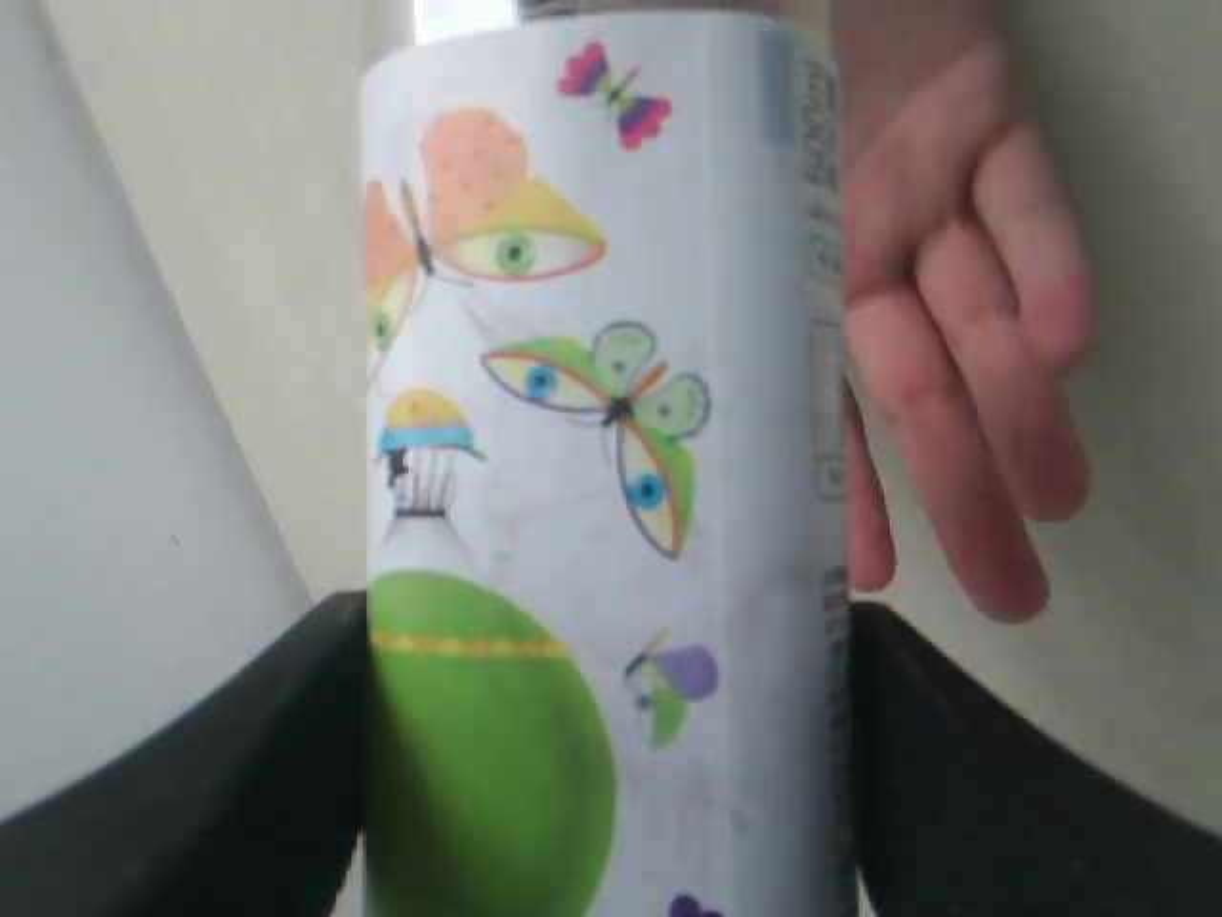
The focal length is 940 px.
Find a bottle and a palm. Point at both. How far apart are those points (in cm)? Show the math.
Bottle: pixel (600, 182), depth ≈ 9.8 cm
Palm: pixel (969, 287), depth ≈ 19.9 cm
Offset in the image plane ≈ 7.7 cm
Depth offset = 19.9 - 9.8 = 10.1 cm
Straight-line distance = √(offset in the image plane² + depth offset²) = √(7.7² + 10.1²) = 12.7 cm
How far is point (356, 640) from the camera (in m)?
0.10
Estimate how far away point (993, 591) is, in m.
0.19
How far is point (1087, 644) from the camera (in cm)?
26.6
